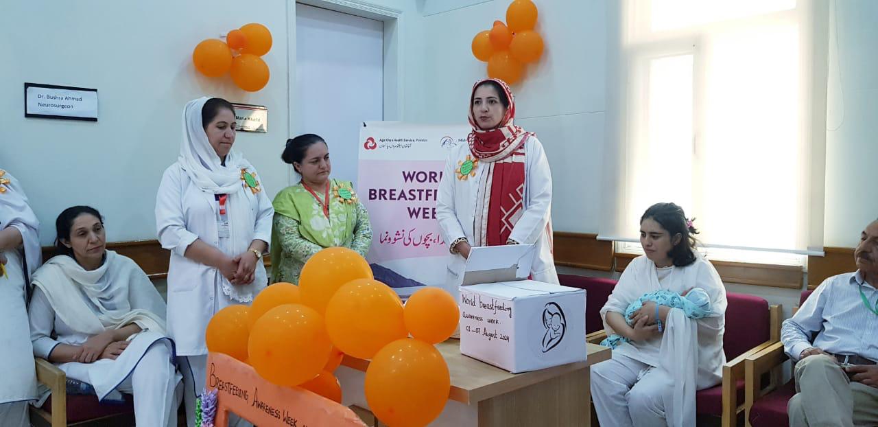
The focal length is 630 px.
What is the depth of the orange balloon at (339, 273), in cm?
152.5
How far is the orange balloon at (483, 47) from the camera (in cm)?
399.6
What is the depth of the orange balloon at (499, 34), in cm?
388.7
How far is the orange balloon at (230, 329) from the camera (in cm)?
166.5
